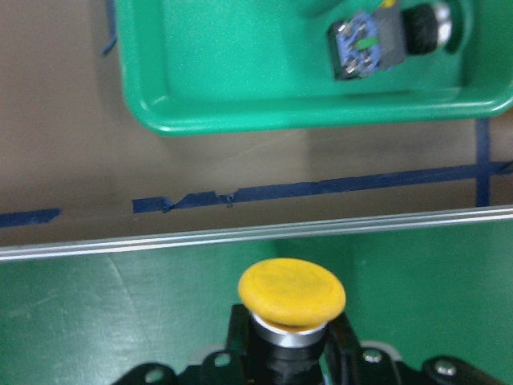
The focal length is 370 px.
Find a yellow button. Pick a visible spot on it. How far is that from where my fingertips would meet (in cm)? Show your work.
Where the fingertips would meet: at (285, 326), depth ≈ 16.0 cm
Yellow button: at (291, 292), depth ≈ 14.5 cm
Ahead = object depth - fingertip depth = 14.5 - 16.0 = -1.5 cm
Right of the fingertips ≈ 0.1 cm
Down from the fingertips ≈ -1.9 cm
Total distance = √(ahead² + right² + down²) = √((-1.5)² + 0.1² + (-1.9)²) = 2.4 cm
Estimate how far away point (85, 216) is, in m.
0.264
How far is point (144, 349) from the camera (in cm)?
20.8
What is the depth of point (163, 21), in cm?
24.1
